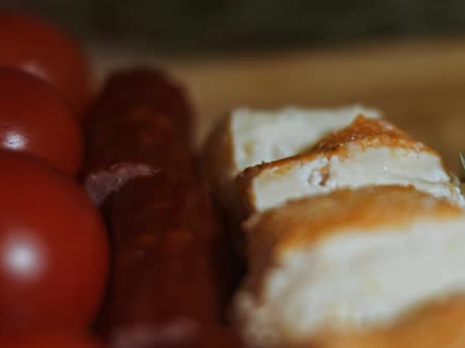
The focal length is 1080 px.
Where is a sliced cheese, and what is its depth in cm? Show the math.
Location: (266, 139)
Edge pixels: (205, 165), (373, 110)
Span in the image = √((373 - 205)² + (165 - 110)²) = 177 px
Physical span ≈ 3.1 cm
Depth = focal length · physical span / span in the image = 1080 · 3.1 / 177 = 18.9 cm
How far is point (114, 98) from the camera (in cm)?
19.7
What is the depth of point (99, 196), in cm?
17.5
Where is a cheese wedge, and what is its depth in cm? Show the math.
Location: (349, 167)
Edge pixels: (237, 179), (440, 158)
Span in the image = √((440 - 237)² + (179 - 158)²) = 204 px
Physical span ≈ 3.1 cm
Depth = focal length · physical span / span in the image = 1080 · 3.1 / 204 = 16.4 cm
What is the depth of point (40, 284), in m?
0.146
